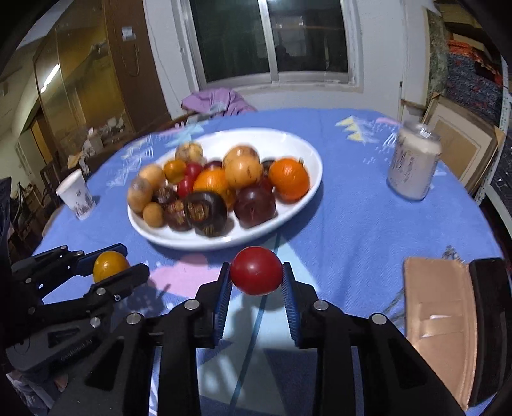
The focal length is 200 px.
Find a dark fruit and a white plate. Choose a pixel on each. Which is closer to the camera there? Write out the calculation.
Dark fruit: pixel (255, 204), depth ≈ 17.4 cm
White plate: pixel (271, 143), depth ≈ 30.0 cm
Compare the depths: 17.4 < 30.0
Answer: dark fruit
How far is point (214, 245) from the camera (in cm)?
15.7
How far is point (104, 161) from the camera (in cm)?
94.5
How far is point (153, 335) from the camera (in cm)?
6.2
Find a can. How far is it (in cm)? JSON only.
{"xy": [416, 155], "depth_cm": 16.1}
